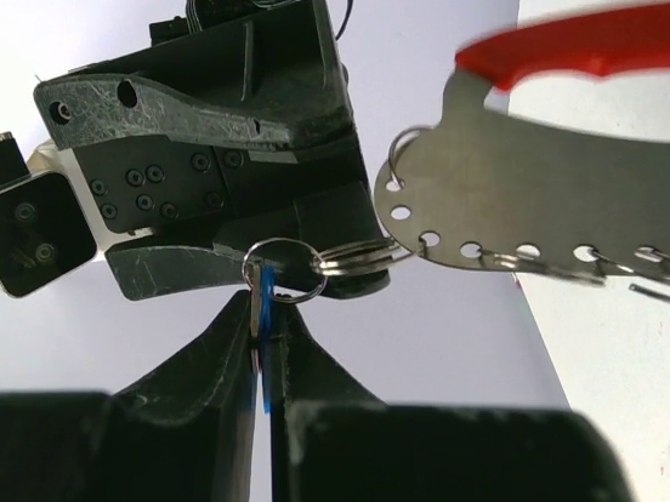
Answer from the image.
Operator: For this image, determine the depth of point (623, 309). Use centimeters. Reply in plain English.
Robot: Seen from the camera, point (623, 309) lies at a depth of 52.2 centimeters.
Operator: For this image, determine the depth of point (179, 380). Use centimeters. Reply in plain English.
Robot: Seen from the camera, point (179, 380) lies at a depth of 8.2 centimeters.
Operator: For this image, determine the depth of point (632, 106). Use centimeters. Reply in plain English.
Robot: Seen from the camera, point (632, 106) lies at a depth of 45.2 centimeters.
